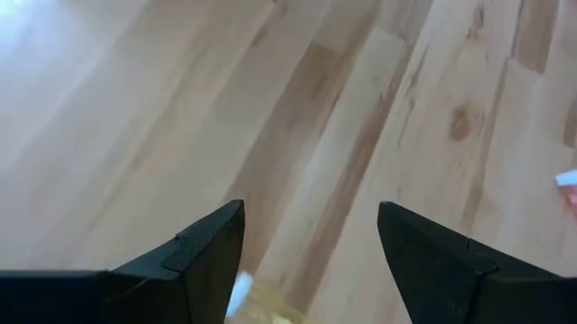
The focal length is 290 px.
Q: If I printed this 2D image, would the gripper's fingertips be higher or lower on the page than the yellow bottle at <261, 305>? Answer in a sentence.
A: The gripper's fingertips are higher in the 2D image.
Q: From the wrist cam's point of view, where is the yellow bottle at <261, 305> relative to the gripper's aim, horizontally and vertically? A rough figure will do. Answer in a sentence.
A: Move 29 mm left and 97 mm down.
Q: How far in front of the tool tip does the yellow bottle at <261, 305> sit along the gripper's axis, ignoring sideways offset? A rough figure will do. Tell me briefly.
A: Approx. 51 mm.
